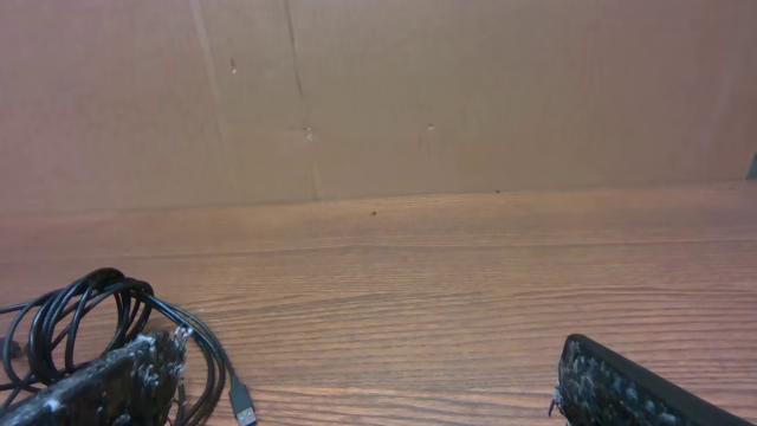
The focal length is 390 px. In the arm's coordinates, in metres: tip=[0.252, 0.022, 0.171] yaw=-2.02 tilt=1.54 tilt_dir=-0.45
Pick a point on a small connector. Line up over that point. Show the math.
Small connector: pixel (240, 398)
Going straight down, the gripper lands: below the image
Offset right in the image ≈ -0.124 m
Offset up in the image ≈ 0.133 m
Image right, in the arm's axes = (cos(yaw), sin(yaw)) = (cos(-2.02), sin(-2.02)) = (-0.434, -0.901)
Image up, in the arm's axes = (-sin(yaw), cos(yaw)) = (0.901, -0.434)
Move = offset right × image right + offset up × image up = -0.124 × (-0.434, -0.901) + 0.133 × (0.901, -0.434) = (0.174, 0.054) m
New position = tip + move = (0.252, 0.022) + (0.174, 0.054) = (0.426, 0.076) m
Distance to move = √(0.174² + 0.054²) = 0.182 m
Already lined up (within 0.02 m)? 0.182 ≥ 0.02, so no
